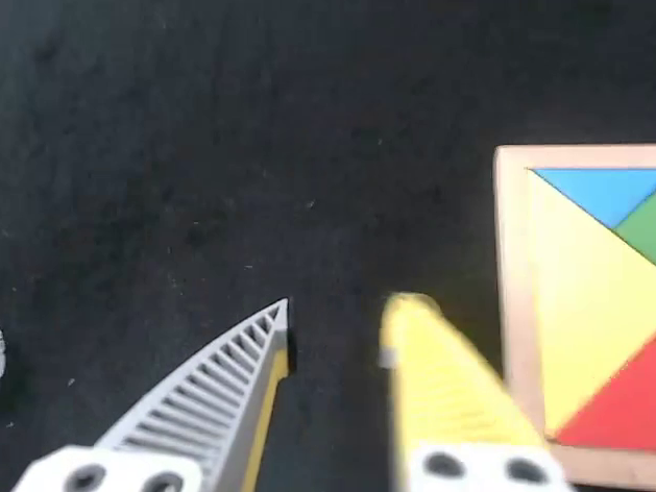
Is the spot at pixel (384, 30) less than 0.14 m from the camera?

No.

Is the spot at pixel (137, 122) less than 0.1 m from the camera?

No.

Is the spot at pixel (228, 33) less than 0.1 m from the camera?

No.

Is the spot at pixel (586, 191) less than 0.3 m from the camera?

Yes.

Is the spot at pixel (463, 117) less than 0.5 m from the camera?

Yes.

